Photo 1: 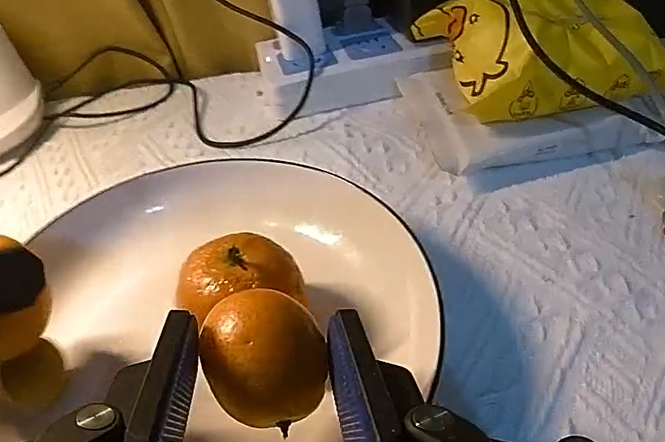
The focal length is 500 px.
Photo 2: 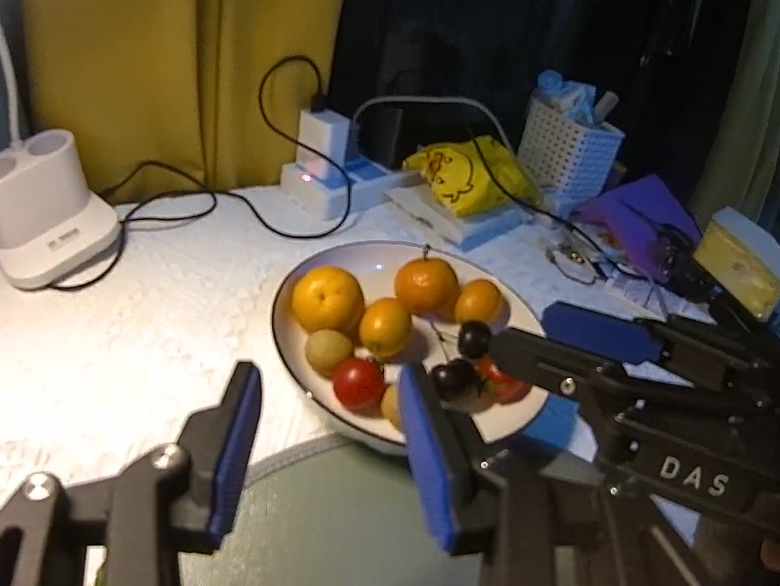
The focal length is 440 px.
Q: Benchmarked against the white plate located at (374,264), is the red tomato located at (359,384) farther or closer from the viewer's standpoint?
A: Closer
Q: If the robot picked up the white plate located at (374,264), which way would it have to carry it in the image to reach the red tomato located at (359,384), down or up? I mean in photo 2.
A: Down
